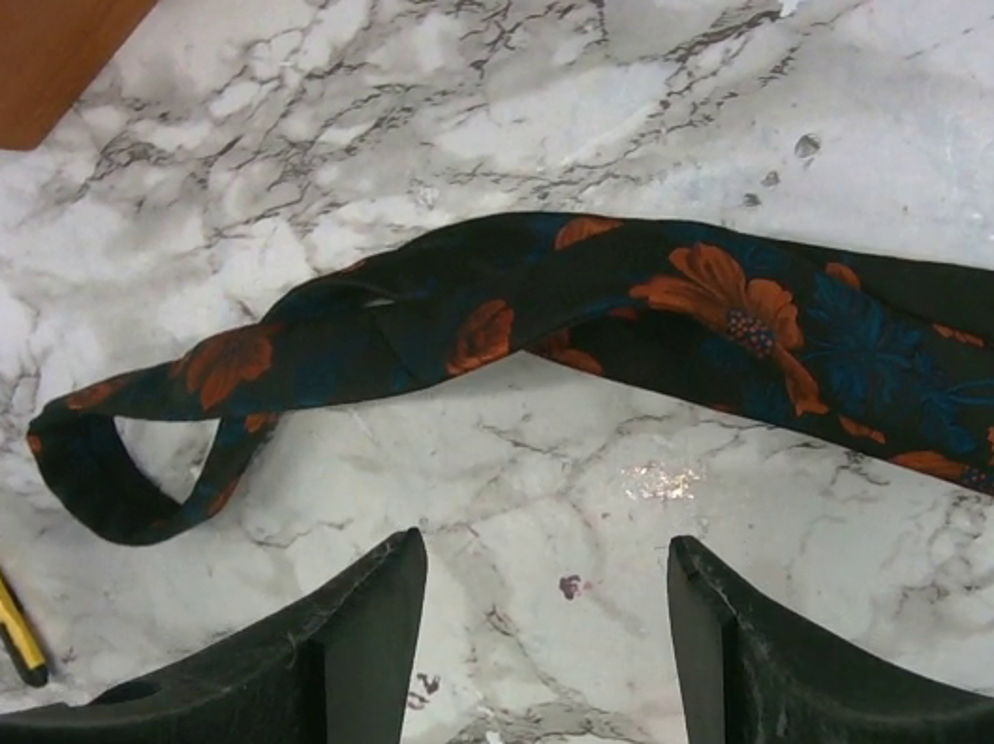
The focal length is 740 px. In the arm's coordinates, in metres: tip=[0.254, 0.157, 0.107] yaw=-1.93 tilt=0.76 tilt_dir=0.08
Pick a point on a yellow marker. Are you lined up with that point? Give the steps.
Yellow marker: at (15, 634)
Spot straight below the gripper: (666, 464)
Error right in the image: about -0.338 m
Error up in the image: about -0.108 m
Image right, in the arm's axes = (cos(yaw), sin(yaw)) = (cos(-1.93), sin(-1.93)) = (-0.352, -0.936)
Image up, in the arm's axes = (-sin(yaw), cos(yaw)) = (0.936, -0.352)
Move = error right * image right + error up * image up = -0.338 * (-0.352, -0.936) + (-0.108) * (0.936, -0.352) = (0.018, 0.354) m
Goal = tip + move = (0.254, 0.157) + (0.018, 0.354) = (0.272, 0.511) m
Length of the move = sqrt(0.018^2 + 0.354^2) = 0.354 m
Lined up (within 0.02 m)? 0.354 >= 0.02, so no
